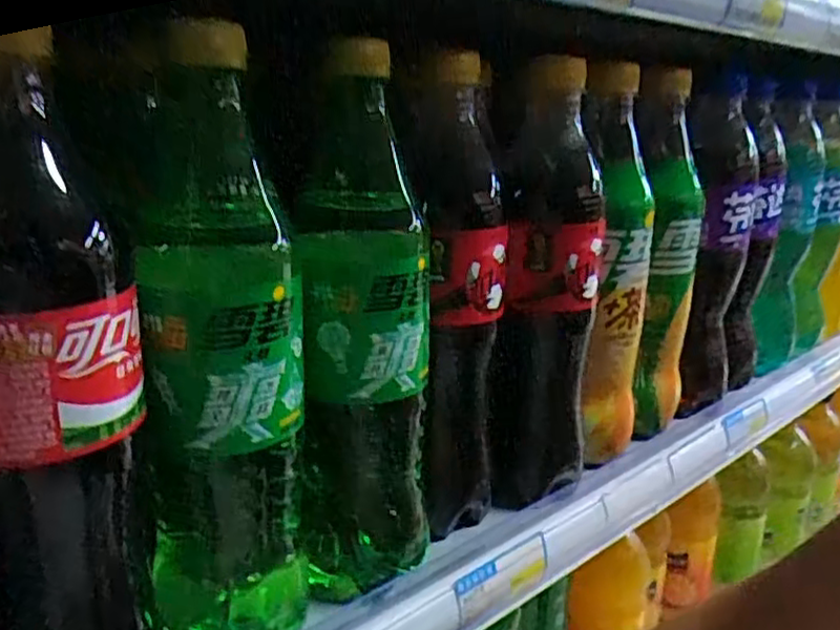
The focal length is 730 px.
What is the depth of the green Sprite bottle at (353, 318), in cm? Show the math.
Endpoints: (363, 38), (360, 595)
Real span: about 24.1 cm
Span in pixels = sqrt((363 - 360)^2 + (595 - 38)^2) = 557 px
Distance = focal length * real span / span in pixels = 730 * 24.1 / 557 = 31.6 cm
